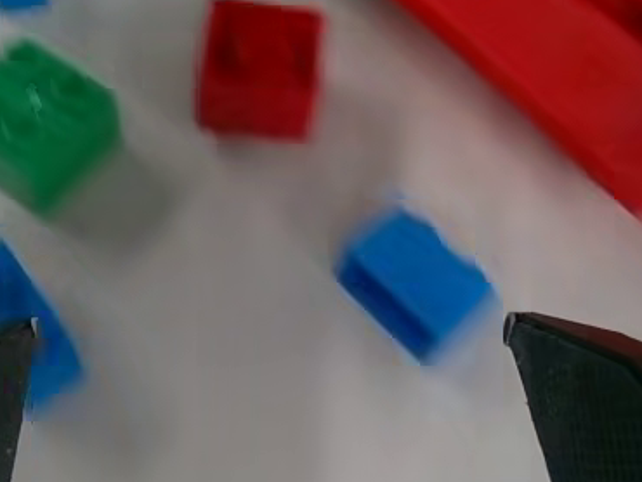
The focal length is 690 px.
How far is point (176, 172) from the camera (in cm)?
19.0
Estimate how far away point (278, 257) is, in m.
0.188
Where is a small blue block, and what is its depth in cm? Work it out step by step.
Location: (398, 266)
Edges: (360, 232), (459, 325)
Apparent span = √((459 - 360)² + (325 - 232)²) = 136 px
Actual span ≈ 3.2 cm
Distance = focal length · actual span / apparent span = 690 · 3.2 / 136 = 16.2 cm
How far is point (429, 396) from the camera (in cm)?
17.4
